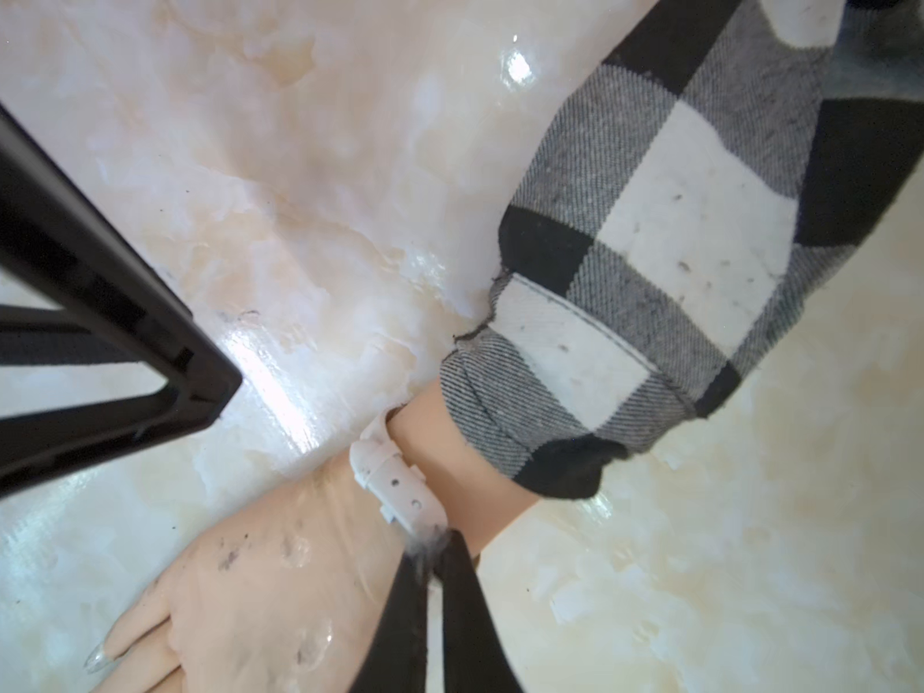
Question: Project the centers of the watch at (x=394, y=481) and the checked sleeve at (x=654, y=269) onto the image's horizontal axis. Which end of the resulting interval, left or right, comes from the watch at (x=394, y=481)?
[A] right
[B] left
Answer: [B]

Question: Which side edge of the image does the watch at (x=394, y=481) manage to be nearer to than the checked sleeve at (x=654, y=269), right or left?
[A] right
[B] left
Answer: [B]

